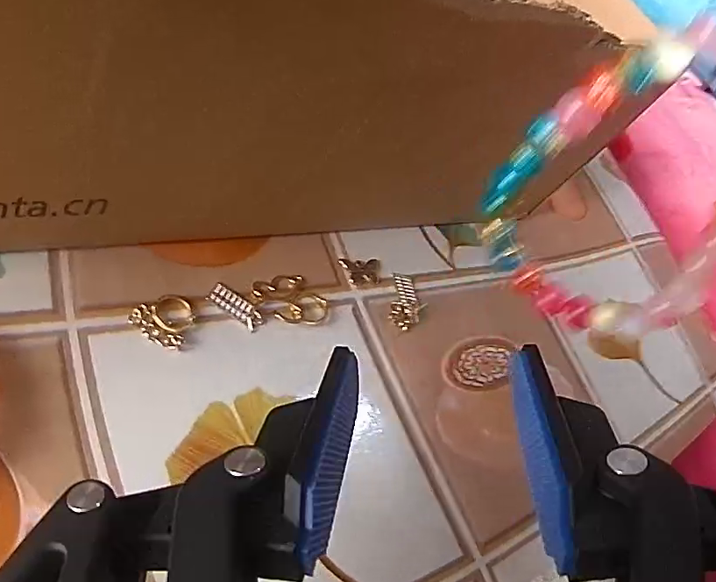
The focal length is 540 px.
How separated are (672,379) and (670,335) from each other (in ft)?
0.110

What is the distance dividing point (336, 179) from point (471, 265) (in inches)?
3.60

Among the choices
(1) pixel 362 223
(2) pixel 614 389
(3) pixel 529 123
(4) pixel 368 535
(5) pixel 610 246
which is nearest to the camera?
(4) pixel 368 535

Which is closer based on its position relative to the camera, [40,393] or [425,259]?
[40,393]

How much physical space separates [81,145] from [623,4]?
0.234m

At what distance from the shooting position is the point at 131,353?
146 mm

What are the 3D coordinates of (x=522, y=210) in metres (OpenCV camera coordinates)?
(0.084, -0.041, 0.265)

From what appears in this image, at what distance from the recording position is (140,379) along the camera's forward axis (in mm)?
145

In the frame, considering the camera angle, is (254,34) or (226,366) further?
(226,366)

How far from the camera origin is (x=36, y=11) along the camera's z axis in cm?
7.8

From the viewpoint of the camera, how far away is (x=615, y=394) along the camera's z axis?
0.787ft

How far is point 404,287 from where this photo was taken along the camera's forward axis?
0.695 feet

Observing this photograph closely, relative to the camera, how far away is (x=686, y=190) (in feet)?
1.186

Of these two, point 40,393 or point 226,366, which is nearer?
point 40,393

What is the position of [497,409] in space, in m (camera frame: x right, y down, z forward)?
(0.053, 0.047, 0.202)

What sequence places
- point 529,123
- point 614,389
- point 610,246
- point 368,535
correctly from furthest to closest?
1. point 610,246
2. point 614,389
3. point 529,123
4. point 368,535

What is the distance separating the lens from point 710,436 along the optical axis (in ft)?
0.935

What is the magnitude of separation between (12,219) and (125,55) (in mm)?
64

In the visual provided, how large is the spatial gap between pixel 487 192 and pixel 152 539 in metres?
0.197

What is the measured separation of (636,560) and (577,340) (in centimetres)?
20.6

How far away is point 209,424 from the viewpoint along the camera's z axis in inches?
5.83

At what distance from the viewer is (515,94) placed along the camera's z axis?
0.164 m

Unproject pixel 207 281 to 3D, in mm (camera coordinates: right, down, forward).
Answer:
(-49, -2, 171)
